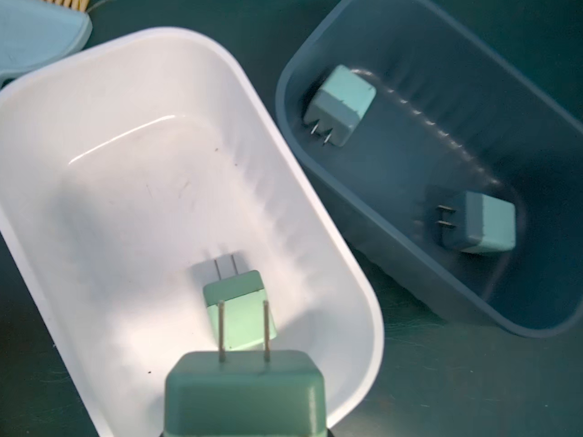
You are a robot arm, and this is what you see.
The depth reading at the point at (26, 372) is 166 mm.
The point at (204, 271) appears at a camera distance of 214 mm.
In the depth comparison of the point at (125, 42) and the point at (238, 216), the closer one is the point at (125, 42).
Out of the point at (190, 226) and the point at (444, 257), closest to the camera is the point at (190, 226).
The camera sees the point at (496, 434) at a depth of 246 mm.
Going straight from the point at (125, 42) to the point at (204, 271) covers 145 mm.
